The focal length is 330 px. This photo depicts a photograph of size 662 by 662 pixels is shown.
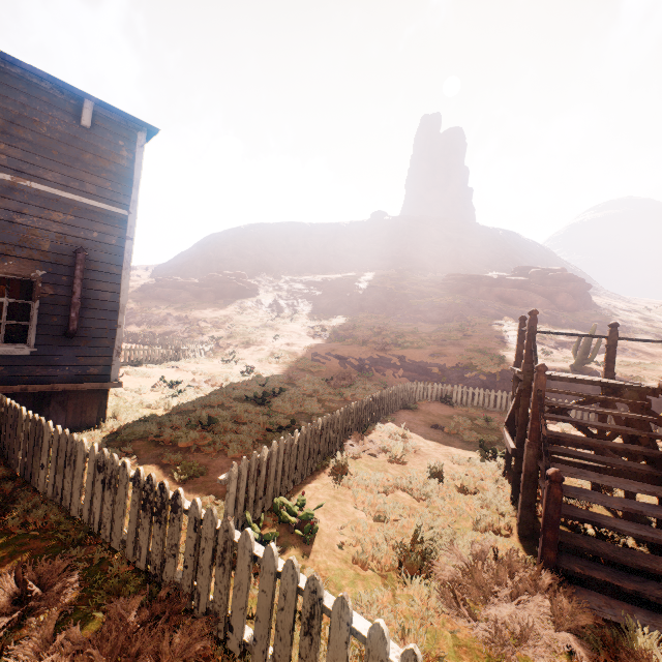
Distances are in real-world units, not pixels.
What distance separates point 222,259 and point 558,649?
63.9 meters

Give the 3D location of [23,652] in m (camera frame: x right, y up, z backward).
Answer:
(-2.26, -2.36, -2.44)

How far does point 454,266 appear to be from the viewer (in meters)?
60.7

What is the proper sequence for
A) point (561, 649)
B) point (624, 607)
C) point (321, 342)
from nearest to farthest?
point (561, 649)
point (624, 607)
point (321, 342)

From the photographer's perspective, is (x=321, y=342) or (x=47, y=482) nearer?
(x=47, y=482)

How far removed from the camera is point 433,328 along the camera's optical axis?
32719 millimetres

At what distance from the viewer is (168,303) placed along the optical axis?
42.2m

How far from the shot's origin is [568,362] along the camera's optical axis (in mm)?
19812

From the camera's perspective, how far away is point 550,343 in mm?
25656

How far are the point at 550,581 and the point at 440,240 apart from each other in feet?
231

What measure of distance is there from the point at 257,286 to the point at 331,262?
20.3m

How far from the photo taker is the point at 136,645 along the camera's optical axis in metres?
2.56

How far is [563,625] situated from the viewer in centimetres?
293

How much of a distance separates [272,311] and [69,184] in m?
37.0

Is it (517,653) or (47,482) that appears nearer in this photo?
(517,653)

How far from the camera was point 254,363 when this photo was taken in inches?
899

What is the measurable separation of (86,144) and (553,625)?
10.7 m

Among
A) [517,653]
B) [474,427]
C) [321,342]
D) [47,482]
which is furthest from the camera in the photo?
[321,342]

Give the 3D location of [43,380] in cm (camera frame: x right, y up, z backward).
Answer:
(-601, -103, -693)

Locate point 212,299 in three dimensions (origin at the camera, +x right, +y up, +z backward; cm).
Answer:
(-1564, 417, -4372)

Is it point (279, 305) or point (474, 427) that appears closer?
point (474, 427)

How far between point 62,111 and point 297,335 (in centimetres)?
2548

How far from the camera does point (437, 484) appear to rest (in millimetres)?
6371
